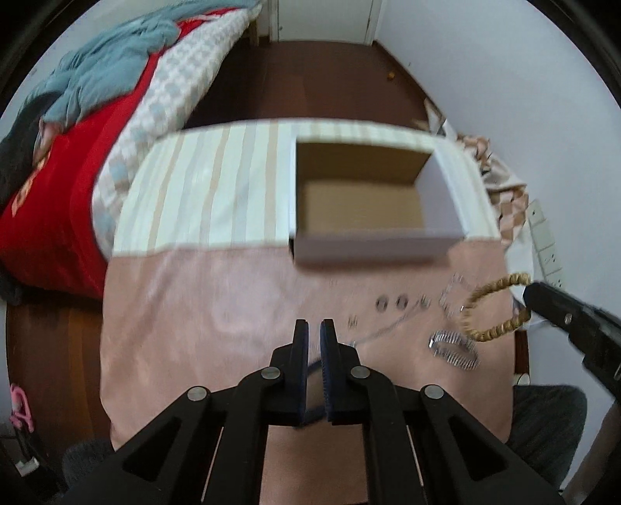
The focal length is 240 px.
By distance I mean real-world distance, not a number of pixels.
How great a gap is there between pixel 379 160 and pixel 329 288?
0.166m

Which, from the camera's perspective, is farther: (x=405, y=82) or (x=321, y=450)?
(x=405, y=82)

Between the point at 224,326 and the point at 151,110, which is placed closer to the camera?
the point at 224,326

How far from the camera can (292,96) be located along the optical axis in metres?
1.030

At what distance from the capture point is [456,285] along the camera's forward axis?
26.2 centimetres

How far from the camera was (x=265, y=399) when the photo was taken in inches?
2.77

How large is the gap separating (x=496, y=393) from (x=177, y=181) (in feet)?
1.758

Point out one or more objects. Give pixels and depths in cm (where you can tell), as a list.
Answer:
- open cardboard box (365, 206): 28.7 cm
- silver comb clip (454, 348): 23.5 cm
- chain (450, 295)
- table (194, 311): 23.1 cm

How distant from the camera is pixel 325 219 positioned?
0.908ft

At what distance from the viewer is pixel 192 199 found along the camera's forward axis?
0.907ft

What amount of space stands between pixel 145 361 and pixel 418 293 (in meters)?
0.326

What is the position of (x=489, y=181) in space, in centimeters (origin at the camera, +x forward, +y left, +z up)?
(59.4, -58.6, 27.1)

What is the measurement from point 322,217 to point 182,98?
0.447 metres

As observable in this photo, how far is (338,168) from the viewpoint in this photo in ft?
0.913

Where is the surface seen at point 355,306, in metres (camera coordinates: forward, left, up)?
(0.246, -0.046, -0.045)

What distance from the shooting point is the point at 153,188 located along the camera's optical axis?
28.0 centimetres

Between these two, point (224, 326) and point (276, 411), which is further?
point (224, 326)

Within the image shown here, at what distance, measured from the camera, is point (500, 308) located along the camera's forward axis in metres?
0.255
